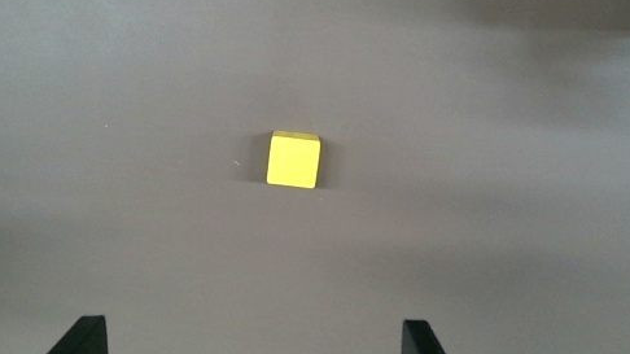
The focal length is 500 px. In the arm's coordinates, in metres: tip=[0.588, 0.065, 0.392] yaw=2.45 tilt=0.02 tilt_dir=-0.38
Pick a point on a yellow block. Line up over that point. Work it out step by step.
Yellow block: at (293, 151)
Spot straight below the gripper: (286, 165)
Offset right in the image ≈ 0.008 m
Offset up in the image ≈ 0.014 m
Image right, in the arm's axes = (cos(yaw), sin(yaw)) = (cos(2.45), sin(2.45)) = (-0.770, 0.638)
Image up, in the arm's axes = (-sin(yaw), cos(yaw)) = (-0.638, -0.770)
Move = offset right × image right + offset up × image up = 0.008 × (-0.770, 0.638) + 0.014 × (-0.638, -0.770) = (-0.015, -0.006) m
New position = tip + move = (0.588, 0.065) + (-0.015, -0.006) = (0.573, 0.059) m
Length of the move = √((-0.015)² + (-0.006)²) = 0.016 m
Already lined up (within 0.02 m)? 0.016 < 0.02, so yes
